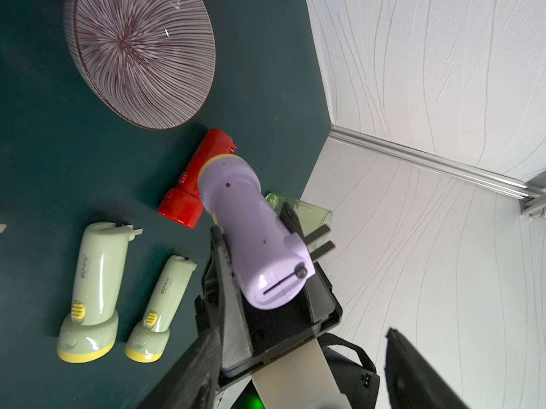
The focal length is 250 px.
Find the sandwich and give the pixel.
No sandwich visible.
